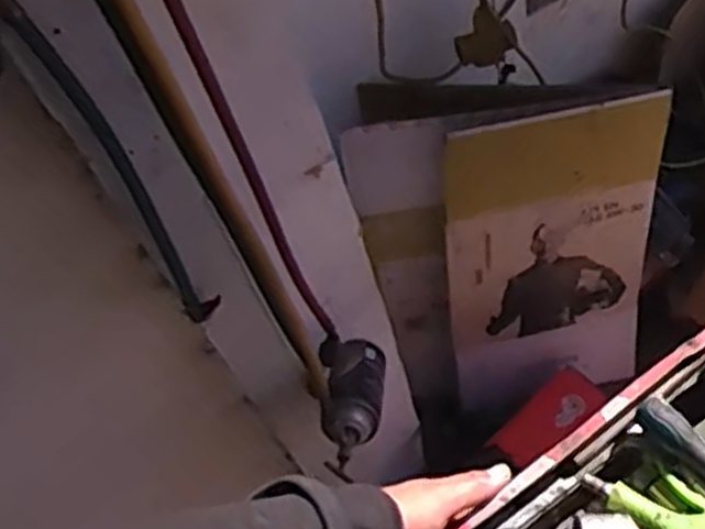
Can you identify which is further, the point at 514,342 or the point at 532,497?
the point at 514,342

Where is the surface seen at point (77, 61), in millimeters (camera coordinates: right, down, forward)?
(-170, -131, 580)

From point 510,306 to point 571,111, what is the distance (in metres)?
0.371

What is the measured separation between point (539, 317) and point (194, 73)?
3.043ft

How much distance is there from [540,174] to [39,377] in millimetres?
697

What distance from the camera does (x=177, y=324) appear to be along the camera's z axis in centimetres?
88.2

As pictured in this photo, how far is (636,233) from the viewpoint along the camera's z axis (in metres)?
1.330

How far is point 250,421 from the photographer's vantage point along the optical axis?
109.6 cm

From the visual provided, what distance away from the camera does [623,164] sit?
1.212 meters

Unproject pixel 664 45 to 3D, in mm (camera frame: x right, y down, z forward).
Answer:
(577, -405, 1498)

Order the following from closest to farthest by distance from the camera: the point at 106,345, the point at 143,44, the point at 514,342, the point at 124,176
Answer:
the point at 143,44 → the point at 124,176 → the point at 106,345 → the point at 514,342

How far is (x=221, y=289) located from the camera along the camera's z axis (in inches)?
31.05

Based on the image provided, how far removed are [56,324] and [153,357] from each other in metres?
0.102

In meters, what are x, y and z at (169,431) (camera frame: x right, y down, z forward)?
(-0.184, 0.174, 0.965)

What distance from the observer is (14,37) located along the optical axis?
21.41 inches

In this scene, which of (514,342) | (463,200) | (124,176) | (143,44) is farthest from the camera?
(514,342)

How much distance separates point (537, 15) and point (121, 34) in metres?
0.931

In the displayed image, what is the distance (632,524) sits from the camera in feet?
2.160

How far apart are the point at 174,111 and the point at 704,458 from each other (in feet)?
1.602

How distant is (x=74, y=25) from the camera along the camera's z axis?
0.556 metres

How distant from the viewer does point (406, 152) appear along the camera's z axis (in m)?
1.180

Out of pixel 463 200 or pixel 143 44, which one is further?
pixel 463 200
